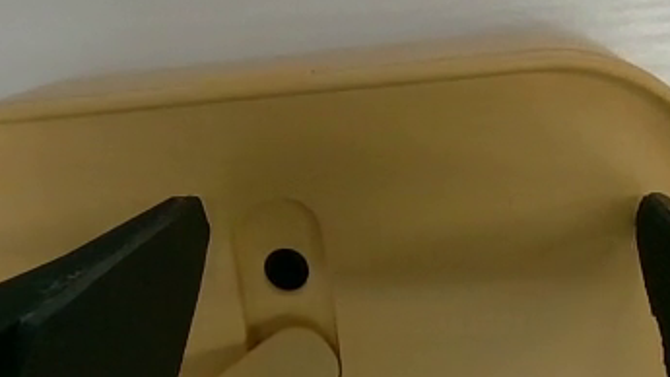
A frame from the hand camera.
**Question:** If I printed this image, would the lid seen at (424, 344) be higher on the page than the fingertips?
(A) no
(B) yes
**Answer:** A

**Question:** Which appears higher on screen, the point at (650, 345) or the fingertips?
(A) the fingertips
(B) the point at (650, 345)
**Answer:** A

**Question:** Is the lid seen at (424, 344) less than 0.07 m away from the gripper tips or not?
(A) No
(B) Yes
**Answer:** B

